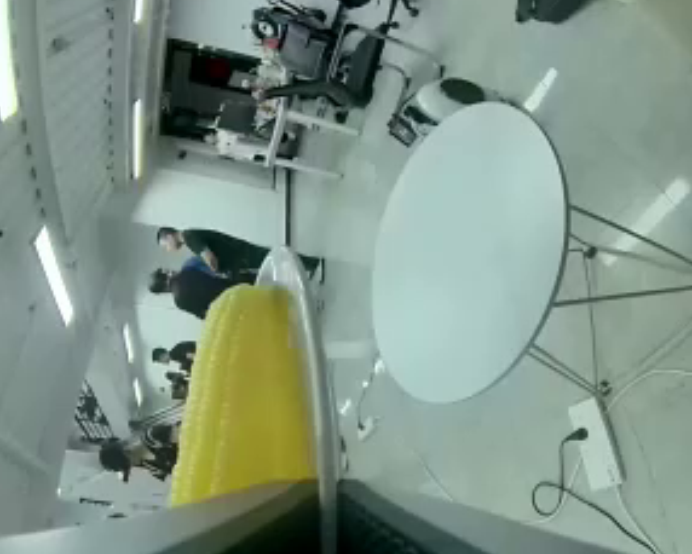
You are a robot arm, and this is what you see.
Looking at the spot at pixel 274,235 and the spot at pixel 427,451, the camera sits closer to the spot at pixel 427,451.
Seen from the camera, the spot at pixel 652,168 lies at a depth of 0.81 m.
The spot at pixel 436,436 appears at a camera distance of 1.50 m.
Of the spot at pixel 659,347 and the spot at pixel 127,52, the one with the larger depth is the spot at pixel 127,52.
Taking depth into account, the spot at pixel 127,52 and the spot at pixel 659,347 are 5.22 m apart.
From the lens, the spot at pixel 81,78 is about 3.04 m away.
